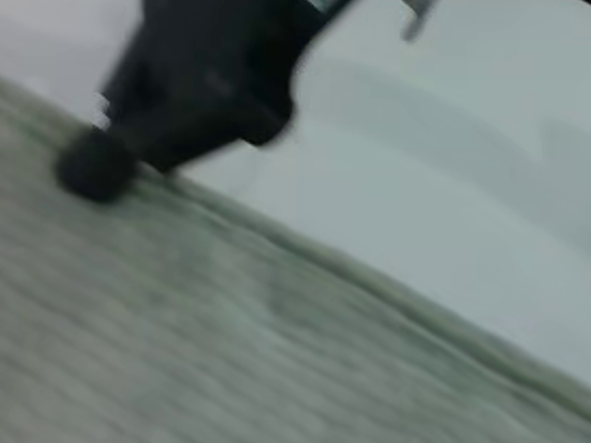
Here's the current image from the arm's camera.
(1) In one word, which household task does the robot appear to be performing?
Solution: Folding
(2) Along the viewing direction, how far away is point (478, 368) (inches)?
Solution: 17.0 in
(3) How far is point (276, 7) from where the picture was taken (inches)?
Solution: 15.2 in
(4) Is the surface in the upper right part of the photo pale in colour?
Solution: Yes, the surface in the upper right part of the photo is pale.
(5) Less than 7 in between the lens and the towel at (142, 424)?
Solution: No
(6) If I'm looking through this camera, how far away is point (112, 321) (inches)?
Solution: 15.2 in
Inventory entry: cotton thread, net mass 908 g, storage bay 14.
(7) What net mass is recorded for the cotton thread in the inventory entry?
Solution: The recorded net mass of the cotton thread is 908 g.
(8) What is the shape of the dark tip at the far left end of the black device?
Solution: Rounded and blunt
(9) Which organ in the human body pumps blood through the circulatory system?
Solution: The heart pumps blood through the circulatory system.
